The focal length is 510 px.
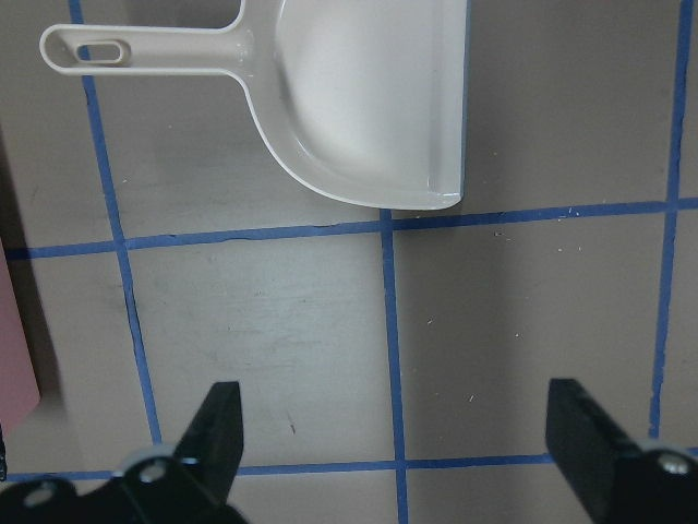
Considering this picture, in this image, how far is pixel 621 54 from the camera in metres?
0.399

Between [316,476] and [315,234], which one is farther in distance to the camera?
[316,476]

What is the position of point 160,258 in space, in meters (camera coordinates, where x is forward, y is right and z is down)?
(0.456, -0.176, -0.002)

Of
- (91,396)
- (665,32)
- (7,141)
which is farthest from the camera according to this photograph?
(91,396)

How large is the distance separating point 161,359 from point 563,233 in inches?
14.99

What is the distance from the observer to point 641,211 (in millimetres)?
428

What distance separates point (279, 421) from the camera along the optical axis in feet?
1.610

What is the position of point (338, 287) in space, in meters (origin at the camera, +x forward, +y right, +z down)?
(0.456, -0.017, 0.024)

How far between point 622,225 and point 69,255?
48.6 centimetres

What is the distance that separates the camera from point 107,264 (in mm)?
460

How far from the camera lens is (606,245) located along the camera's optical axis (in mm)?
436

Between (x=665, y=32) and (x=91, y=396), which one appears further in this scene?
(x=91, y=396)

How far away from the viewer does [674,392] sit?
1.530 feet

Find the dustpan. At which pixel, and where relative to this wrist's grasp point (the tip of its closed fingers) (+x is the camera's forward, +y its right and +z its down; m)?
(360, 98), offset (0.250, -0.009, -0.168)

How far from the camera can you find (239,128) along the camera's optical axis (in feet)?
1.396

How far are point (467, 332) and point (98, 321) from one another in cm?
34.0

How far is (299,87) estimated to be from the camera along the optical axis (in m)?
0.410

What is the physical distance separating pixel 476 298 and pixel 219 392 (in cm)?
34.9
